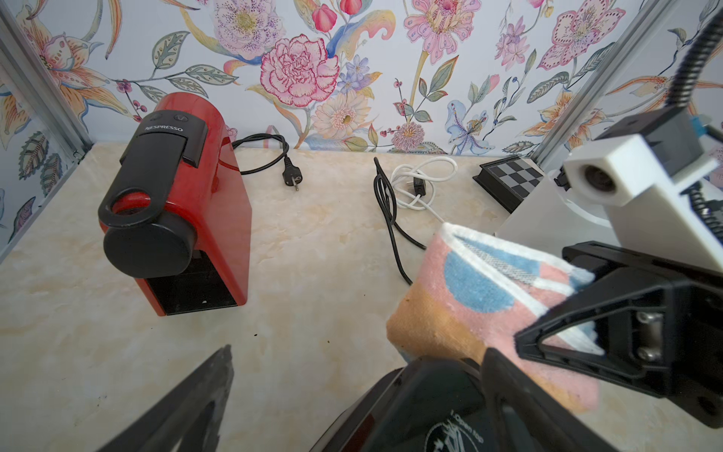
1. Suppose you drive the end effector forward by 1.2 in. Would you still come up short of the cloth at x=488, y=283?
Yep
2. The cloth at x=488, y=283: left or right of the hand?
right
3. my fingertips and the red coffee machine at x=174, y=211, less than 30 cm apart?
Yep
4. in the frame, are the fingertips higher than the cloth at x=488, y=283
Nope
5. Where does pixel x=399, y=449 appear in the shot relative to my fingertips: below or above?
Below
